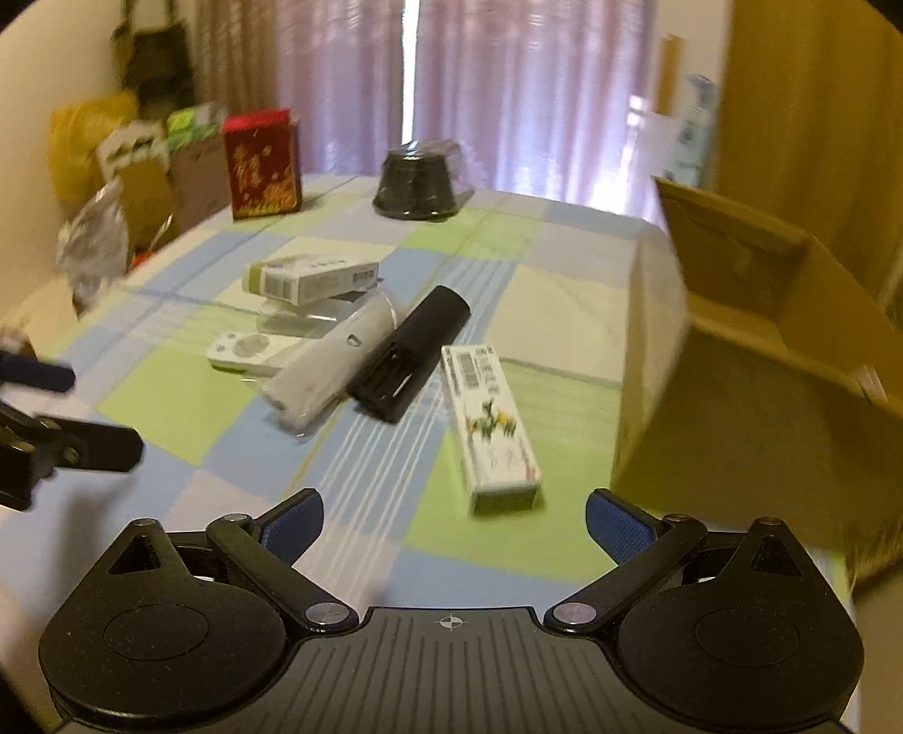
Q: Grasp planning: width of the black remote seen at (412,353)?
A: 0.041 m.
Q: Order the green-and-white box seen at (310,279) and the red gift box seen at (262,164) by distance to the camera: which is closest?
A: The green-and-white box.
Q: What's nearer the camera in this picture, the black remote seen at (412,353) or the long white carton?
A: The long white carton.
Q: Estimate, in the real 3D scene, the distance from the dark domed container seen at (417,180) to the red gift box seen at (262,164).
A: 0.228 m.
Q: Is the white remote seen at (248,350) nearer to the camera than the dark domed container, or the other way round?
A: The white remote.
